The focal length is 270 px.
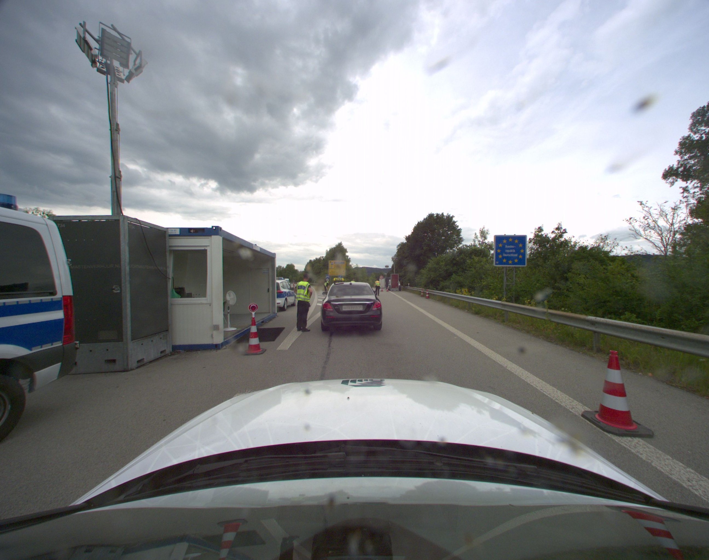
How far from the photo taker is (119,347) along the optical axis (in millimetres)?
4622

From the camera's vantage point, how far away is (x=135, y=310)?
15.9 feet

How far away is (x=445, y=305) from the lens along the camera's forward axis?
15997 mm

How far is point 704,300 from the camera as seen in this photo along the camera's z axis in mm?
5664

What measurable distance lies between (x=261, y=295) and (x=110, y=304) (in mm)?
7353

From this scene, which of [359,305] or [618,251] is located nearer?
[359,305]

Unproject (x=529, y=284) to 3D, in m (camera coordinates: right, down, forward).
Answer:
(8.02, 0.27, 12.50)

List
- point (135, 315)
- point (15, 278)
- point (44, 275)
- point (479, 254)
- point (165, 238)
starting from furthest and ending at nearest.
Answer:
point (479, 254) > point (165, 238) > point (135, 315) > point (44, 275) > point (15, 278)

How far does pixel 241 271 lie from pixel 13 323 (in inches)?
371

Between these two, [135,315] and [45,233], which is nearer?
[45,233]

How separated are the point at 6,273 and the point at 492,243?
1442 cm

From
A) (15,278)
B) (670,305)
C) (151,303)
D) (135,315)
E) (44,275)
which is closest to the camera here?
(15,278)

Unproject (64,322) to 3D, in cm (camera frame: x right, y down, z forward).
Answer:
(-349, 51, 314)

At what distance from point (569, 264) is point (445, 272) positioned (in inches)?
487

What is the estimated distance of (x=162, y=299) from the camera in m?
5.67

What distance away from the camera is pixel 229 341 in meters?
6.39

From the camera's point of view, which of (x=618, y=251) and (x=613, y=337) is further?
(x=618, y=251)

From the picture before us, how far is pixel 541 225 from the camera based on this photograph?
1317 centimetres

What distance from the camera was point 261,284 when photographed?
12.0 meters

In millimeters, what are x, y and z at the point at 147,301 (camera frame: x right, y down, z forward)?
(-4140, 436, 5174)

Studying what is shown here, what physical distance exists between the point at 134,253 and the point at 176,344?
7.22ft

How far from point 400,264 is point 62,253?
5891 cm

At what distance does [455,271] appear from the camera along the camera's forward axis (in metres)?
23.7
